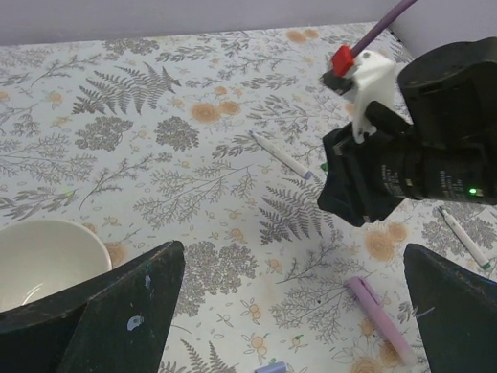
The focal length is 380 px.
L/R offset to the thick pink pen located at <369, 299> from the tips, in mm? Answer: 88 millimetres to the right.
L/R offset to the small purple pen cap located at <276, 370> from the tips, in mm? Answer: 20 millimetres to the left.
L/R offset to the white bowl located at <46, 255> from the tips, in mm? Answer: 222 millimetres to the left.
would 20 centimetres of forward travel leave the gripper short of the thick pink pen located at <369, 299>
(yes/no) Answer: No.
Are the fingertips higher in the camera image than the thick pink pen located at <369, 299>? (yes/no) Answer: Yes.
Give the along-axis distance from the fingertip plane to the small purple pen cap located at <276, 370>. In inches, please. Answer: Around 1.3 inches.
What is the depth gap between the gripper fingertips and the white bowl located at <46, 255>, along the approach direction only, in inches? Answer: Around 3.7 inches.
